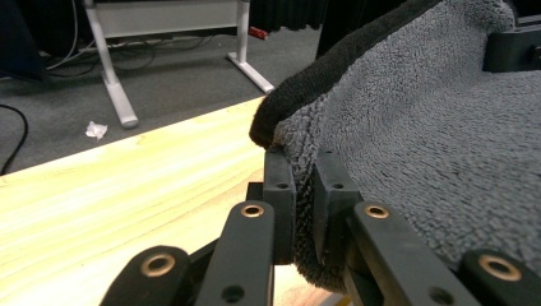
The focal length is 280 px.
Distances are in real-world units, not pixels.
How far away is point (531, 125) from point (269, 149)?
4.51 inches

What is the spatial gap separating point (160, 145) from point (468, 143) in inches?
11.20

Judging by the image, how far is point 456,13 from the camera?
0.14m

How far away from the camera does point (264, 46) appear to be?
6.695ft

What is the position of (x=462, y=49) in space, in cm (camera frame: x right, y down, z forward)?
(11.1, -6.0, 15.8)

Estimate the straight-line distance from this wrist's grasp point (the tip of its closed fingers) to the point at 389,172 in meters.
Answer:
0.04

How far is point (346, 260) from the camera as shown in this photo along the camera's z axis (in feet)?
0.25

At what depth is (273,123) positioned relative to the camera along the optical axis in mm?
105

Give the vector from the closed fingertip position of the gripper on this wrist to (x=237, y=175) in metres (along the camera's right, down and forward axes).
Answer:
(-0.044, 0.018, 0.185)

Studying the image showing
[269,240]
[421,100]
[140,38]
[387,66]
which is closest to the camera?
[269,240]

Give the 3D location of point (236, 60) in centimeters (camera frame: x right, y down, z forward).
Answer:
(-20.5, -57.6, 172.7)

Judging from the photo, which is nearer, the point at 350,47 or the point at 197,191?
the point at 350,47

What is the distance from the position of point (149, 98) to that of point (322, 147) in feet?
4.70

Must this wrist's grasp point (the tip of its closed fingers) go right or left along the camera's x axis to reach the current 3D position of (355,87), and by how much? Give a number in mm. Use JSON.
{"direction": "right", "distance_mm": 27}

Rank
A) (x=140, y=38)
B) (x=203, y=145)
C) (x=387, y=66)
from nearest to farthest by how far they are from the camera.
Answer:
(x=387, y=66)
(x=203, y=145)
(x=140, y=38)

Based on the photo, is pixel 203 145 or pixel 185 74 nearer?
pixel 203 145

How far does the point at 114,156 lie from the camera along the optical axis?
11.51 inches

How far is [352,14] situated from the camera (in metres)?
1.19

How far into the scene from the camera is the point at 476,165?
10.4 cm

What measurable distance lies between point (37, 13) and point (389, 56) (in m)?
1.81

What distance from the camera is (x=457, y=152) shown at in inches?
4.64

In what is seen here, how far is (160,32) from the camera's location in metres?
1.40

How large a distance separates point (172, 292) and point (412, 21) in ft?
0.48

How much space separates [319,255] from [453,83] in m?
0.14

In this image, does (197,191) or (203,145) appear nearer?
(197,191)

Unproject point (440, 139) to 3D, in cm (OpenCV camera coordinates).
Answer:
(8.2, -0.6, 13.1)

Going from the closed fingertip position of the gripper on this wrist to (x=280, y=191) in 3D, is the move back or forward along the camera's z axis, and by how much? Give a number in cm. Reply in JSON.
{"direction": "back", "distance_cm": 3.5}
